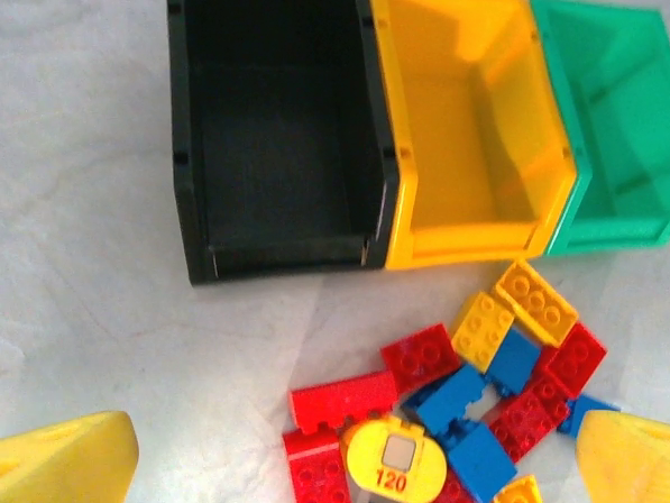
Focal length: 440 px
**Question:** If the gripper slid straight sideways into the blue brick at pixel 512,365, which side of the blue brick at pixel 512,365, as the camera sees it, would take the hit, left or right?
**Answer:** left

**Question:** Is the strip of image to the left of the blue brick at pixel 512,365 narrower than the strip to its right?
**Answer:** no

